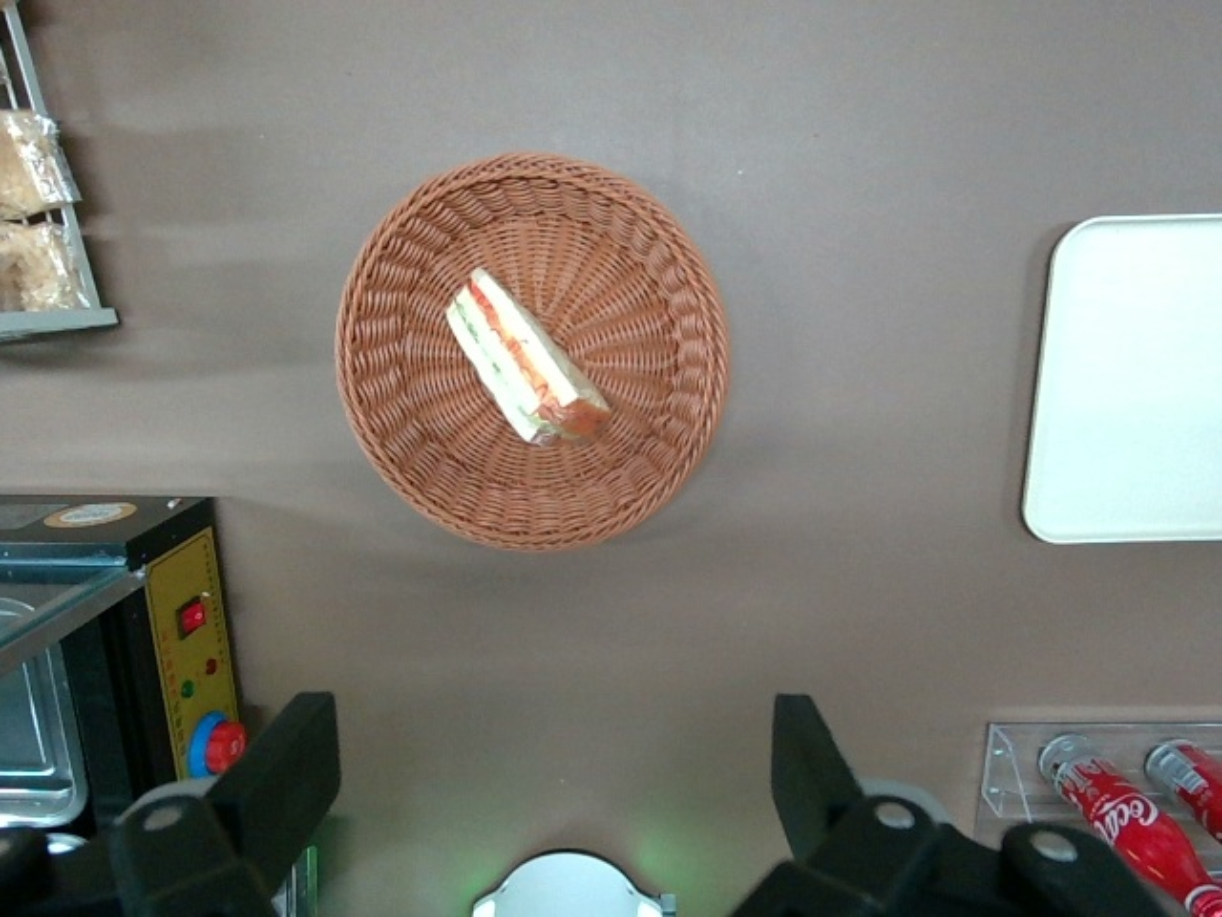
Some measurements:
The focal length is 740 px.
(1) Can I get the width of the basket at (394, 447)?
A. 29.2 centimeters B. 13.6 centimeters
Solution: A.
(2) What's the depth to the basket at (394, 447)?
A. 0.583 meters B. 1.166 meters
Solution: A.
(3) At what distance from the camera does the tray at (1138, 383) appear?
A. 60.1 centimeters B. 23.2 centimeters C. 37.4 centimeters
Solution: A.
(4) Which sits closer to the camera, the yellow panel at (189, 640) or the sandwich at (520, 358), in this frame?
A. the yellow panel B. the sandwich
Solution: B.
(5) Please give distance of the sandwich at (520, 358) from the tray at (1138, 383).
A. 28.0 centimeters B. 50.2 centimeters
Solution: B.
